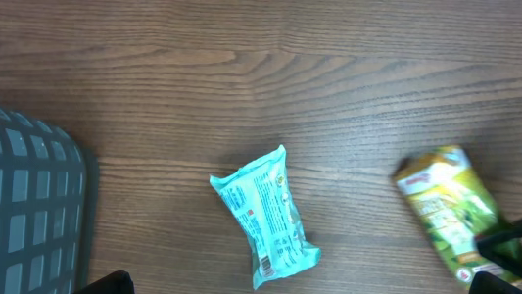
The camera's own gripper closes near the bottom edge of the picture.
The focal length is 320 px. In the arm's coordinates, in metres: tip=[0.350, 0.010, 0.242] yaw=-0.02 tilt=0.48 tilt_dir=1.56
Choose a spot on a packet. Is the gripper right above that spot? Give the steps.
Packet: pixel (253, 191)
Going straight down, the gripper lands at: (295, 216)
Error right in the picture ≈ -0.042 m
Error up in the picture ≈ 0.024 m
Picture right, in the arm's axes = (cos(yaw), sin(yaw)) = (cos(-0.02), sin(-0.02)) = (1.000, -0.020)
Picture up, in the arm's axes = (-sin(yaw), cos(yaw)) = (0.020, 1.000)
Move = error right × picture right + error up × picture up = -0.042 × (1.000, -0.020) + 0.024 × (0.020, 1.000) = (-0.042, 0.025) m
New position = tip + move = (0.350, 0.010) + (-0.042, 0.025) = (0.308, 0.035) m
Distance to move = √((-0.042)² + 0.025²) = 0.049 m
Lined up (within 0.02 m)? 0.049 ≥ 0.02, so no
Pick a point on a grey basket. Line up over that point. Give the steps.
Grey basket: pixel (33, 160)
Going straight down, the gripper lands at: (295, 216)
Error right in the picture ≈ -0.198 m
Error up in the picture ≈ 0.048 m
Picture right, in the arm's axes = (cos(yaw), sin(yaw)) = (cos(-0.02), sin(-0.02)) = (1.000, -0.020)
Picture up, in the arm's axes = (-sin(yaw), cos(yaw)) = (0.020, 1.000)
Move = error right × picture right + error up × picture up = -0.198 × (1.000, -0.020) + 0.048 × (0.020, 1.000) = (-0.197, 0.052) m
New position = tip + move = (0.350, 0.010) + (-0.197, 0.052) = (0.153, 0.062) m
Distance to move = √((-0.197)² + 0.052²) = 0.204 m
Lined up before moving (within 0.02 m)? 0.204 ≥ 0.02, so no
